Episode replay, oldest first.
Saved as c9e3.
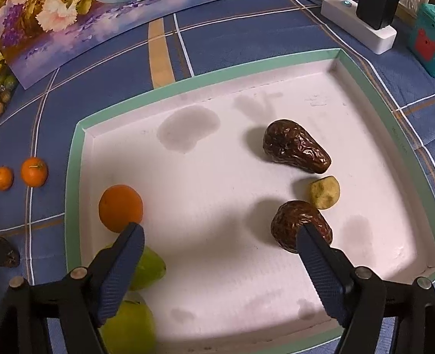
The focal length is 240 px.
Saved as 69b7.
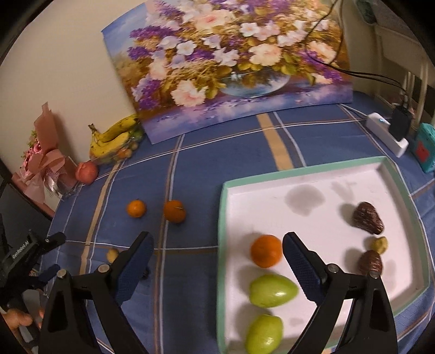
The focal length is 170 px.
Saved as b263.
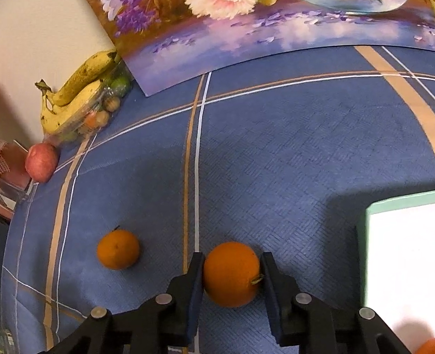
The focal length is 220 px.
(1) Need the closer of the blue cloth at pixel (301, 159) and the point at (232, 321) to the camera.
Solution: The point at (232, 321), by the look of it.
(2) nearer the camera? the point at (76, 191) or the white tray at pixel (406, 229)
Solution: Closer: the white tray at pixel (406, 229)
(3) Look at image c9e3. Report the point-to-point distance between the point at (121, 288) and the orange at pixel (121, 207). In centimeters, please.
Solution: approx 9.2 cm
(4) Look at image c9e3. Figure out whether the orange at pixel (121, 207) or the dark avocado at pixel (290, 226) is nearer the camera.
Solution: That would be the dark avocado.
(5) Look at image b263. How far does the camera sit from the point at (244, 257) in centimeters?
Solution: It's roughly 9.9 cm from the lens.
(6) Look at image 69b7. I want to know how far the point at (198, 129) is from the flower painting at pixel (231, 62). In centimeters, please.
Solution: About 18.5 cm apart.
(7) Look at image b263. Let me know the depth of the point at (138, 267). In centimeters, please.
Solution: Somewhere near 15.4 cm.
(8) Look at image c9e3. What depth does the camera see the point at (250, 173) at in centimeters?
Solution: Somewhere near 18.8 cm.
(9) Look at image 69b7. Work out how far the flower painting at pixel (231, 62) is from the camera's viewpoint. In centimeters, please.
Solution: About 29.1 cm from the camera.
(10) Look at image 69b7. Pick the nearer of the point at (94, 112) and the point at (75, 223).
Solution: The point at (75, 223), I think.
